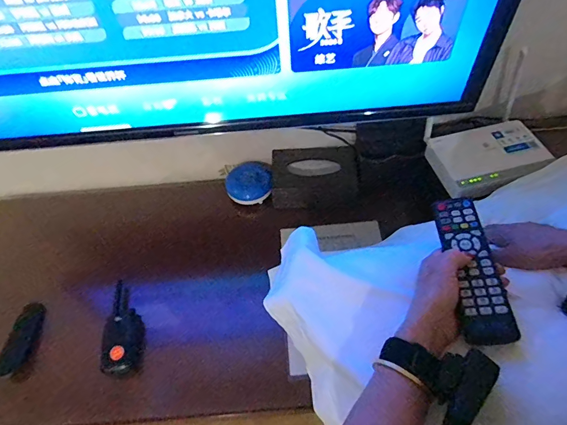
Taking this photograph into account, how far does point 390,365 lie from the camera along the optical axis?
1.123ft

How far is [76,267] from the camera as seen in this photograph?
866 millimetres

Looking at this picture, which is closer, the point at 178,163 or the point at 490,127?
the point at 490,127

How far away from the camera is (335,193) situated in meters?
0.82

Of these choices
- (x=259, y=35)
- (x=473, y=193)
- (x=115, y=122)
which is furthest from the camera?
(x=473, y=193)

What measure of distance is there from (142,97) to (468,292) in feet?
1.70

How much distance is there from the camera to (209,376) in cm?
89.5

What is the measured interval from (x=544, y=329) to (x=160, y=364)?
77.3 centimetres

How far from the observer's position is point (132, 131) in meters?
0.62

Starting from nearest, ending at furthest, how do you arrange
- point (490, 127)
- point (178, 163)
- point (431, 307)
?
point (431, 307) < point (490, 127) < point (178, 163)

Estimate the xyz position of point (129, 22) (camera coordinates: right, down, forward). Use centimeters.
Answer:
(-19.6, -24.2, 48.2)

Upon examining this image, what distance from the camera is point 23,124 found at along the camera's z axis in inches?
23.84

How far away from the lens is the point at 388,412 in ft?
1.03

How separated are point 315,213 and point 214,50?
0.42 m

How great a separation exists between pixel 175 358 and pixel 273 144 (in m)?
0.55

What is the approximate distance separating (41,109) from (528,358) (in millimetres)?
715

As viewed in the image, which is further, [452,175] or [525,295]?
[452,175]

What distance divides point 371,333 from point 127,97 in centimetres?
48.1

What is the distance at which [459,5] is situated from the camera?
0.48 meters

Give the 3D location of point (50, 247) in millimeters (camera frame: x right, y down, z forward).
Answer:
(-518, 77, 851)

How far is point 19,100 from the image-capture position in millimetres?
574

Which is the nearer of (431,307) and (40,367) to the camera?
(431,307)

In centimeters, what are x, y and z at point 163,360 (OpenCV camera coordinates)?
(-27.6, 34.1, 87.1)
